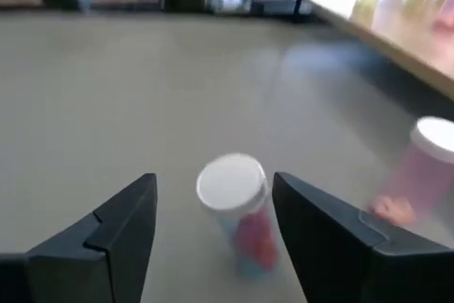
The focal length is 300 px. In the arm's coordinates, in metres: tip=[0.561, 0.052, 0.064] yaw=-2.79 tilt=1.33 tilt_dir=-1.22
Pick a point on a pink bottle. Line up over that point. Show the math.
Pink bottle: at (445, 149)
Going straight down, the gripper lands at: (210, 282)
Gap right in the image ≈ 0.107 m
Gap up in the image ≈ 0.032 m
Image right, in the arm's axes = (cos(yaw), sin(yaw)) = (cos(-2.79), sin(-2.79)) = (-0.939, -0.344)
Image up, in the arm's axes = (-sin(yaw), cos(yaw)) = (0.344, -0.939)
Move = gap right × image right + gap up × image up = 0.107 × (-0.939, -0.344) + 0.032 × (0.344, -0.939) = (-0.089, -0.067) m
New position = tip + move = (0.561, 0.052) + (-0.089, -0.067) = (0.472, -0.015) m
Distance to move = √((-0.089)² + (-0.067)²) = 0.111 m
Already lined up (within 0.02 m)? 0.111 ≥ 0.02, so no
